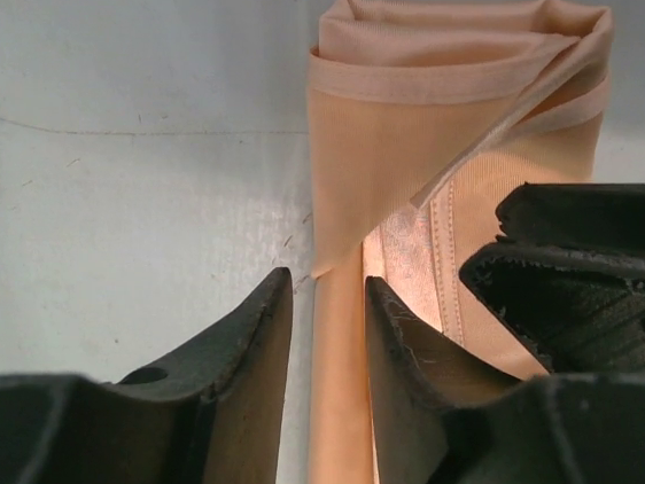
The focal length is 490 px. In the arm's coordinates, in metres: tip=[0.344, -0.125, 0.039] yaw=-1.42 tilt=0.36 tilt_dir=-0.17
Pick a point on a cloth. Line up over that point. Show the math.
Cloth: pixel (457, 88)
Going straight down, the gripper lands at: (319, 259)
Gap right in the picture ≈ 0.032 m
Gap up in the picture ≈ 0.059 m
Picture right, in the arm's axes = (cos(yaw), sin(yaw)) = (cos(-1.42), sin(-1.42)) = (0.150, -0.989)
Picture up, in the arm's axes = (-sin(yaw), cos(yaw)) = (0.989, 0.150)
Move = gap right × picture right + gap up × picture up = 0.032 × (0.150, -0.989) + 0.059 × (0.989, 0.150) = (0.063, -0.023) m
New position = tip + move = (0.344, -0.125) + (0.063, -0.023) = (0.407, -0.148) m
Distance to move = √(0.063² + (-0.023)²) = 0.067 m
Lined up before the move (within 0.02 m)? 0.067 ≥ 0.02, so no
